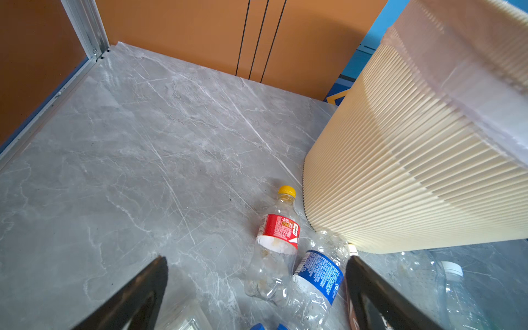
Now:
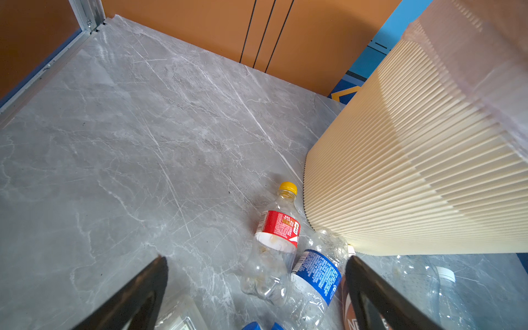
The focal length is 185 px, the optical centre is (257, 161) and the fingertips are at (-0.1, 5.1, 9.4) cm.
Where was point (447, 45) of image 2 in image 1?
[417, 48]
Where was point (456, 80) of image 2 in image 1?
[426, 78]
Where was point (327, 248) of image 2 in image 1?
[328, 248]
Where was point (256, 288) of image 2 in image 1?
[260, 290]
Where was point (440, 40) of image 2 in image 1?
[412, 43]
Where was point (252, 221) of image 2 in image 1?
[254, 226]
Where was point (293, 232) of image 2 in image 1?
[293, 234]
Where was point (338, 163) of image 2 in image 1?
[332, 164]
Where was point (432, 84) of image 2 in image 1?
[407, 84]
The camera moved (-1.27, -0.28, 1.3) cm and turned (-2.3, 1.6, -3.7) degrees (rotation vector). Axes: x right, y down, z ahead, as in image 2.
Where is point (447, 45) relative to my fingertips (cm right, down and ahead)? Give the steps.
Same point in image 1: (417, 48)
Lens distortion: small
Without the rotation = (417, 48) rotated by (2.3, -1.6, 3.7) degrees = (419, 51)
Disparity in x = 419 - 447 = -28 px
Pixels from centre = 419 - 257 = 162 px
Depth = (focal length * move right - pixels from centre * move ahead) / disparity = (185 * (-1.27) - 162 * 1.3) / (-28) = (-234.95 - 210.6) / (-28) = -445.55 / (-28) = 15.9 cm
Right of the camera ≈ 16.3 cm
Down from the camera ≈ -9.3 cm
From the fingertips = (right, down, depth) - fingertips = (16.3, -9.3, 15.9) - (-0.1, 5.1, 9.4) = (16.4, -14.4, 6.5) cm
Between the fingers? no
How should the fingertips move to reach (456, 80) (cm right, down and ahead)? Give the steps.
Same point in image 1: (426, 78)
Lens distortion: small
Without the rotation = (426, 78) rotated by (2.3, -1.6, 3.7) degrees = (425, 82)
Disparity in x = 425 - 456 = -31 px
Pixels from centre = 425 - 257 = 168 px
Depth = (focal length * move right - pixels from centre * move ahead) / disparity = (185 * (-1.27) - 168 * 1.3) / (-31) = (-234.95 - 218.4) / (-31) = -453.35 / (-31) = 14.6 cm
Right of the camera ≈ 15.7 cm
Down from the camera ≈ -6.0 cm
From the fingertips = (right, down, depth) - fingertips = (15.7, -6.0, 14.6) - (-0.1, 5.1, 9.4) = (15.8, -11.1, 5.2) cm
Between the fingers? no
